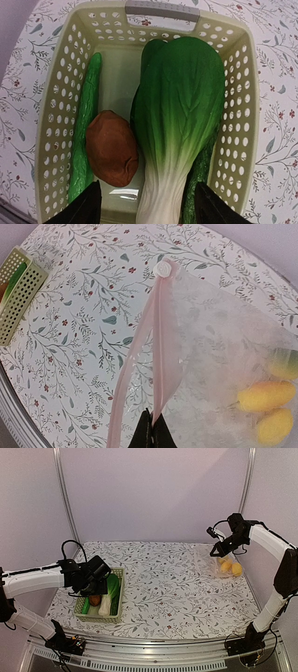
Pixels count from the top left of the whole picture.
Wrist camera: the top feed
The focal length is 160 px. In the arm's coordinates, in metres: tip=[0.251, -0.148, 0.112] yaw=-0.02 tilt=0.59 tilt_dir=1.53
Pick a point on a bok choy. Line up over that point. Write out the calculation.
Bok choy: pixel (174, 112)
Where the gripper would land: (147, 169)
Error right in the image ≈ 0.026 m
Error up in the image ≈ 0.057 m
Image right, in the arm's axes = (cos(yaw), sin(yaw)) = (cos(-0.02), sin(-0.02)) = (1.000, -0.020)
Image up, in the arm's axes = (-sin(yaw), cos(yaw)) = (0.020, 1.000)
Move = error right × image right + error up × image up = 0.026 × (1.000, -0.020) + 0.057 × (0.020, 1.000) = (0.027, 0.056) m
Goal = tip + move = (0.251, -0.148) + (0.027, 0.056) = (0.278, -0.092) m
Distance to move = √(0.027² + 0.056²) = 0.062 m
Lined up before the move (within 0.02 m)? 0.062 ≥ 0.02, so no
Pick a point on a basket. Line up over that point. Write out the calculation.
Basket: pixel (237, 93)
Where the gripper would land: (147, 169)
Error right in the image ≈ 0.105 m
Error up in the image ≈ 0.080 m
Image right, in the arm's axes = (cos(yaw), sin(yaw)) = (cos(-0.02), sin(-0.02)) = (1.000, -0.020)
Image up, in the arm's axes = (-sin(yaw), cos(yaw)) = (0.020, 1.000)
Move = error right × image right + error up × image up = 0.105 × (1.000, -0.020) + 0.080 × (0.020, 1.000) = (0.107, 0.078) m
Goal = tip + move = (0.251, -0.148) + (0.107, 0.078) = (0.358, -0.070) m
Distance to move = √(0.107² + 0.078²) = 0.132 m
Lined up before the move (within 0.02 m)? 0.132 ≥ 0.02, so no
